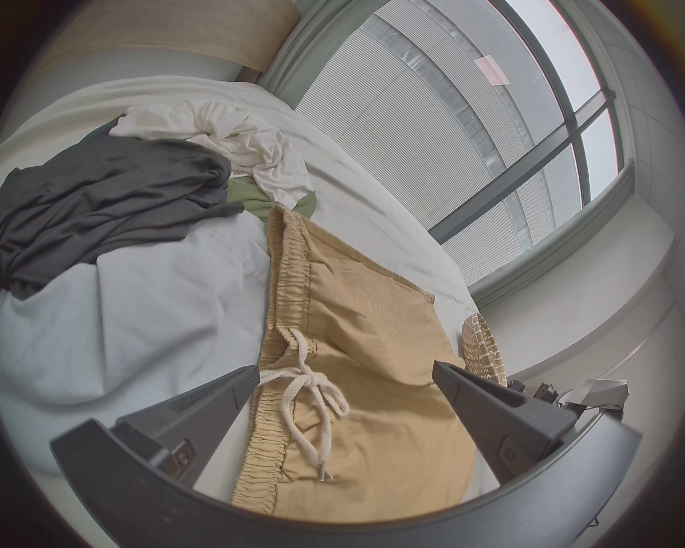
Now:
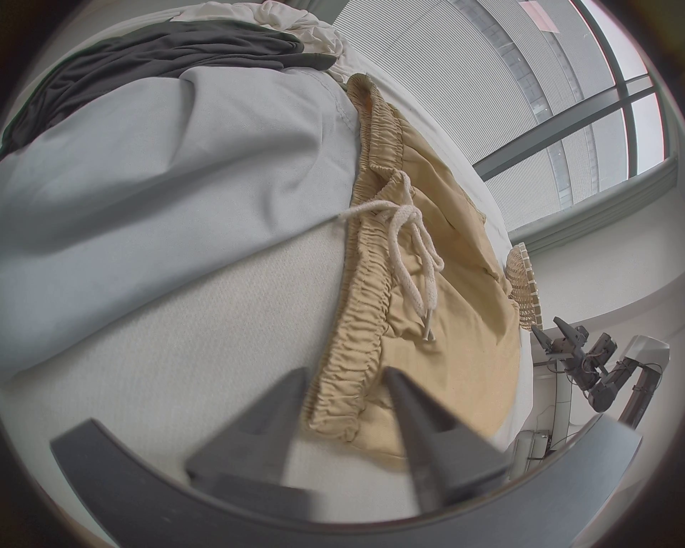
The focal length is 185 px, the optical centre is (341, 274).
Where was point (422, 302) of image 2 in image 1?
[317, 453]
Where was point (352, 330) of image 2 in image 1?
[248, 484]
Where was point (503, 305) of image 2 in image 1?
[444, 400]
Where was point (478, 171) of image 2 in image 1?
[437, 235]
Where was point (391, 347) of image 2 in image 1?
[285, 491]
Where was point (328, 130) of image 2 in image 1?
[234, 296]
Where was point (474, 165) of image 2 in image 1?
[433, 228]
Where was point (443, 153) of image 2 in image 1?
[391, 238]
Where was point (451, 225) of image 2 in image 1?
[363, 365]
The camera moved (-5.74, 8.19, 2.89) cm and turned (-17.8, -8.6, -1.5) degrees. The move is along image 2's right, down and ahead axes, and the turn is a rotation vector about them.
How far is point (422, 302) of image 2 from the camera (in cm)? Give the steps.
Same point in image 1: (317, 453)
Lens distortion: too large to triangulate
Depth by eye ≈ 11.8 cm
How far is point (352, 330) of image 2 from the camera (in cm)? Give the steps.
Same point in image 1: (248, 484)
Lens distortion: too large to triangulate
Depth by eye ≈ 9.4 cm
